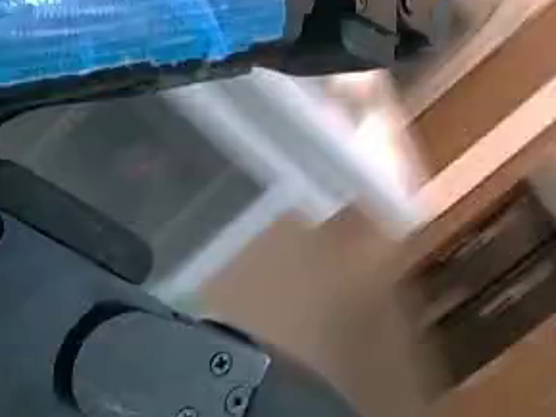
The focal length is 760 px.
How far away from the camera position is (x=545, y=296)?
2.819 meters

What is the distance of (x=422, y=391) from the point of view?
114.05 inches

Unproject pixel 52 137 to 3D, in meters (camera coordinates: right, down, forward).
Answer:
(-0.435, -0.139, 1.465)

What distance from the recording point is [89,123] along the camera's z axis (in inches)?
56.61

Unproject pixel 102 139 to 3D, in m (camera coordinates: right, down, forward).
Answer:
(-0.333, -0.133, 1.443)

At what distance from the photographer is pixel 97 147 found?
1.454 m

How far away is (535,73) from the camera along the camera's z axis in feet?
13.249

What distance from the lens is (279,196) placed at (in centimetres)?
122.6

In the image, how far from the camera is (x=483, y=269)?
3182 mm

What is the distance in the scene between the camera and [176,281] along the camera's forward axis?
4.827ft

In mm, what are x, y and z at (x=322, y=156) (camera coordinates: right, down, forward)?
(70, -82, 1185)

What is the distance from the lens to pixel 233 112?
1.151 metres
